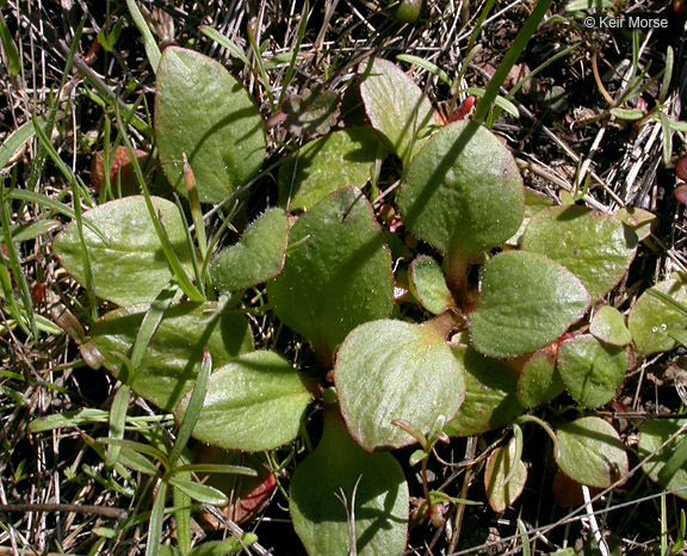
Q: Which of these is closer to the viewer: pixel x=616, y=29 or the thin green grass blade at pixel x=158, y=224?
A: Between the thin green grass blade at pixel x=158, y=224 and pixel x=616, y=29, the nearer to the camera turns out to be the thin green grass blade at pixel x=158, y=224.
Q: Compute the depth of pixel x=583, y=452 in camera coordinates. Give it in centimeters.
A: The camera sees pixel x=583, y=452 at a depth of 21.5 cm.
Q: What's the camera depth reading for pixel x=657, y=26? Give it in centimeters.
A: The scene depth at pixel x=657, y=26 is 24.8 cm.
